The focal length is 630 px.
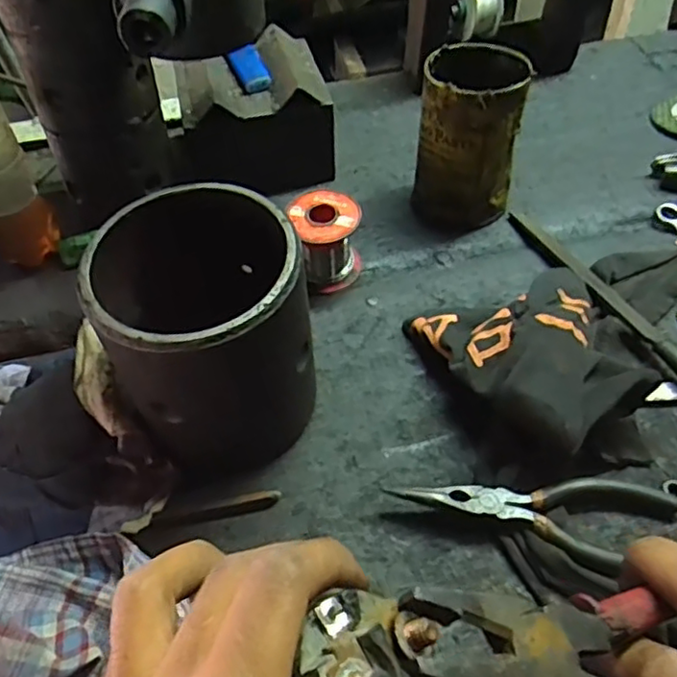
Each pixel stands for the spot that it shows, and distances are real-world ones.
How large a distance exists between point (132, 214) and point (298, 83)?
220mm

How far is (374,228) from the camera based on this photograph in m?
0.515

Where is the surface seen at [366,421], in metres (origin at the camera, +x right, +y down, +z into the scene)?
(0.017, 0.052, 0.402)

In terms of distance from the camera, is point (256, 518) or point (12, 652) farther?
point (256, 518)

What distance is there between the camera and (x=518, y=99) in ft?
1.434

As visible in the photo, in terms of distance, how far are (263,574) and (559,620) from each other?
9.7cm

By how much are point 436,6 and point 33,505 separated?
53.4 centimetres

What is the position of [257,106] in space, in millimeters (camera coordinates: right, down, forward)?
(-65, -186, 505)

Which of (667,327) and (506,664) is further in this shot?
(667,327)

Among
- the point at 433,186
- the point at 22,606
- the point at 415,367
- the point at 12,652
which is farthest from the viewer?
the point at 433,186

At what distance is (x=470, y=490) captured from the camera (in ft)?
1.145

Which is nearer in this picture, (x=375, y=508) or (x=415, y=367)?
(x=375, y=508)

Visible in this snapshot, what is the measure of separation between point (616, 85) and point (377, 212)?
1.055 feet

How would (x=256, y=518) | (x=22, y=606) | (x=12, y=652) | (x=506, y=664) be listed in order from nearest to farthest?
1. (x=506, y=664)
2. (x=12, y=652)
3. (x=22, y=606)
4. (x=256, y=518)

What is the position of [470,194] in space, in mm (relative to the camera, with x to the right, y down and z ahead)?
(97, -108, 481)

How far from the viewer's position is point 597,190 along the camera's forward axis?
54.1cm

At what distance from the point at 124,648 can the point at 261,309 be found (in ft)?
0.480

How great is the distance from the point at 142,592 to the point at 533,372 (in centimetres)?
22.7

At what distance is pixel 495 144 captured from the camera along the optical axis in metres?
0.455

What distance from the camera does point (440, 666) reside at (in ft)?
0.593

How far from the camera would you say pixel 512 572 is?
0.333 m

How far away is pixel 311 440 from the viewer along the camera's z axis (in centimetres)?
39.5

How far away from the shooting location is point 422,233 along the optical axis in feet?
1.664
